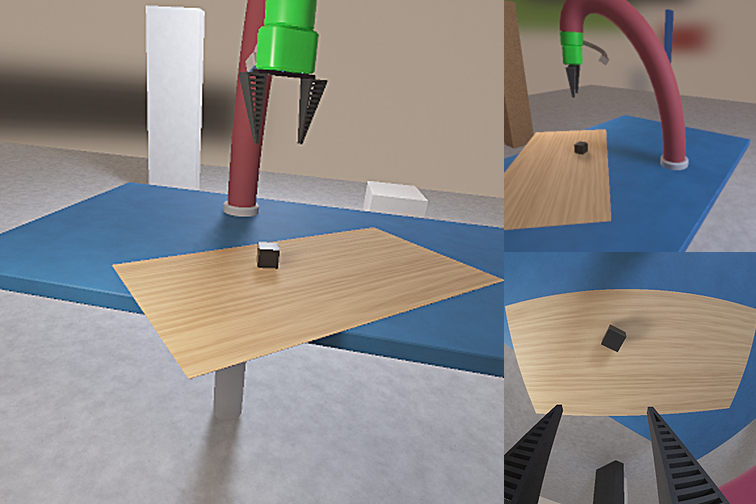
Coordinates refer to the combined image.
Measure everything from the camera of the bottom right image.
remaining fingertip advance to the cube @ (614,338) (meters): 0.18
